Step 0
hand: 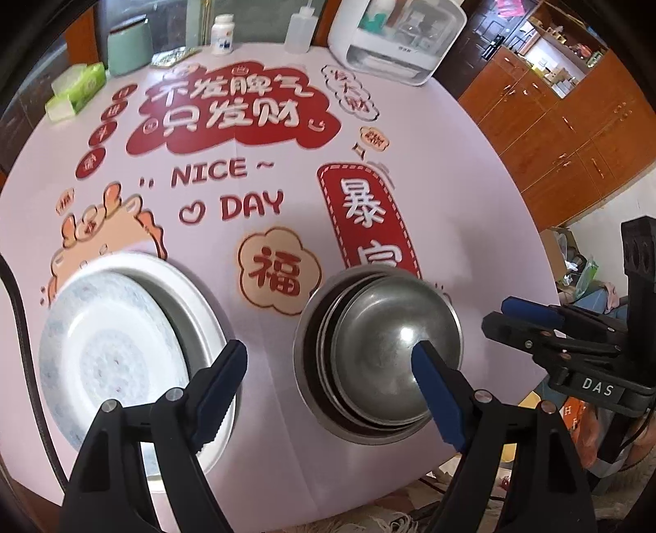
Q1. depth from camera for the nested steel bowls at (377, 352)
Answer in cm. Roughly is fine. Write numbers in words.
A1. Seventeen centimetres

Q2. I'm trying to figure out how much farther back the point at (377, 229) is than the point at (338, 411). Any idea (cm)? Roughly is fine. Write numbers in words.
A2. Thirteen centimetres

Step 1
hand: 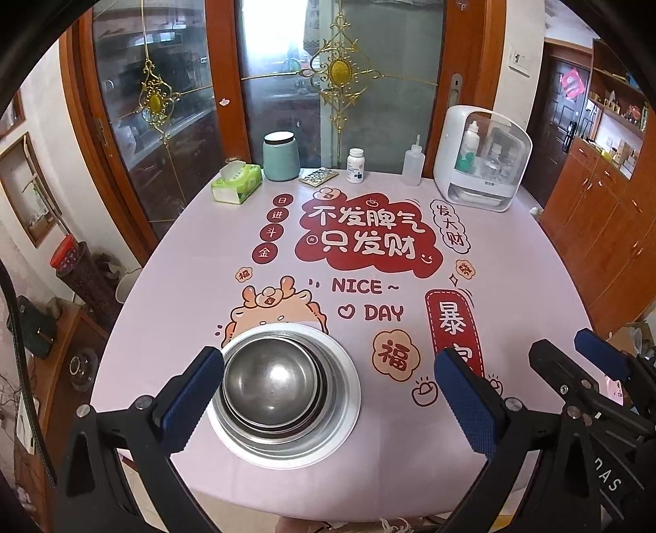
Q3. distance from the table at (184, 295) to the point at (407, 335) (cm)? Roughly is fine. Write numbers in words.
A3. Forty-three centimetres

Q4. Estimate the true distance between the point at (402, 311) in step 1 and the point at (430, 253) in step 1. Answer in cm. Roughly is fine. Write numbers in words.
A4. Eighteen centimetres

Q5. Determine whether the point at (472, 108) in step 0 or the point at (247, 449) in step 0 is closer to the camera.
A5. The point at (247, 449) in step 0

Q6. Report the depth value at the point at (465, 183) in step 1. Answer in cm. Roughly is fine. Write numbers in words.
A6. Fifty-eight centimetres

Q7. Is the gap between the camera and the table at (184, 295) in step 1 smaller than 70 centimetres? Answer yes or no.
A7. Yes

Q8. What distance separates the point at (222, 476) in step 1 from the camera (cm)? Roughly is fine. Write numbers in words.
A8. Twenty-five centimetres

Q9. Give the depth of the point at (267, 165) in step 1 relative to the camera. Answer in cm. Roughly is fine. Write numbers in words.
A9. Sixty-nine centimetres

